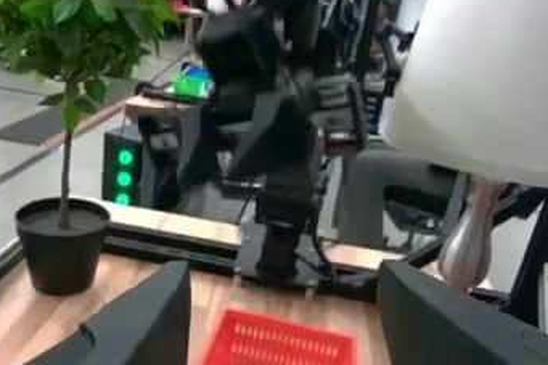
Panning which way, left or right, would bring the lampshade through the centre of the view before it exits?
right

In a per-half count of items, which half's total, left or right, does the lampshade add to?
right

